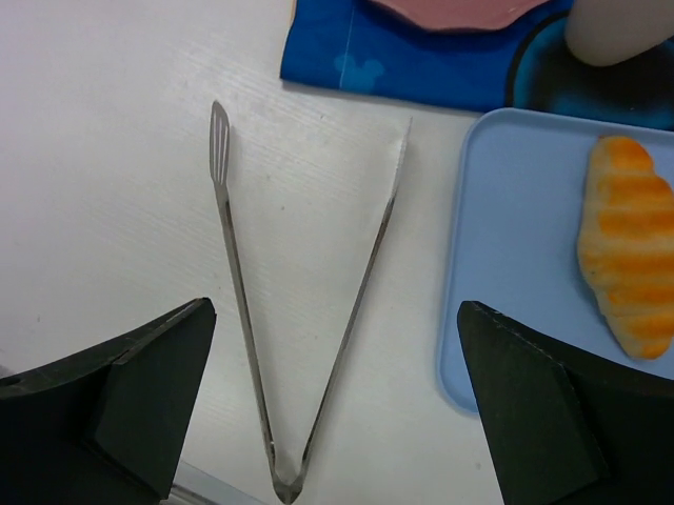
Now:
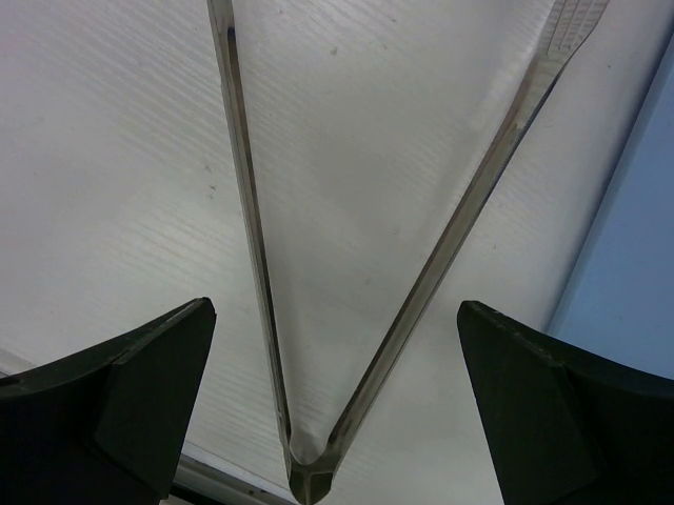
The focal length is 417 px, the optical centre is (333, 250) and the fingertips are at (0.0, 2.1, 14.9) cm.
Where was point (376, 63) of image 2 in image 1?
[306, 212]
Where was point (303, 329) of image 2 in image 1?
[279, 375]
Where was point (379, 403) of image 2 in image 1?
[334, 429]
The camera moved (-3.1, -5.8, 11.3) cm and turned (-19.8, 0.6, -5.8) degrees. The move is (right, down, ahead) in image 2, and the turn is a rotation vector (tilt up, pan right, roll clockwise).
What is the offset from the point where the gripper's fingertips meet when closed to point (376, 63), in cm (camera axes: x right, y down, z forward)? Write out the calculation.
In image 1: (306, 212)
Lens distortion: small
Without the rotation = (306, 212) rotated by (19.8, -0.6, 5.8) degrees = (311, 52)
Parallax in x = 311 - 376 = -65 px
Pixels from centre = 311 - 333 = -22 px
Depth = (focal length * move right - pixels from centre * move ahead) / parallax = (417 * (-3.1) - (-22) * 11.3) / (-65) = (-1292.7 - (-248.6)) / (-65) = -1044.1 / (-65) = 16.1 cm
Right of the camera = (x - centre x) * depth / focal length = (376 - 333) * 16.1 / 417 = 1.7 cm
Down from the camera = (y - centre y) * depth / focal length = (63 - 250) * 16.1 / 417 = -7.2 cm
Offset = (right, down, depth) - fingertips = (1.7, -7.2, 16.1) - (0.0, 2.1, 14.9) = (1.7, -9.3, 1.2) cm
If I closed now, would that point be between the fingertips? no
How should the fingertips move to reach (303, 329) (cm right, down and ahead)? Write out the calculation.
In image 1: (279, 375)
Lens distortion: small
Without the rotation = (279, 375) rotated by (19.8, -0.6, 5.8) degrees = (272, 222)
Parallax in y = 222 - 329 = -107 px
Pixels from centre = 222 - 250 = -28 px
Depth = (focal length * move down - pixels from centre * move ahead) / parallax = (417 * (-5.8) - (-28) * 11.3) / (-107) = (-2418.6 - (-316.4)) / (-107) = -2102.2 / (-107) = 19.6 cm
Right of the camera = (x - centre x) * depth / focal length = (303 - 333) * 19.6 / 417 = -1.4 cm
Down from the camera = (y - centre y) * depth / focal length = (329 - 250) * 19.6 / 417 = 3.7 cm
Offset = (right, down, depth) - fingertips = (-1.4, 3.7, 19.6) - (0.0, 2.1, 14.9) = (-1.4, 1.6, 4.7) cm
If I closed now, would that point be between the fingertips? no
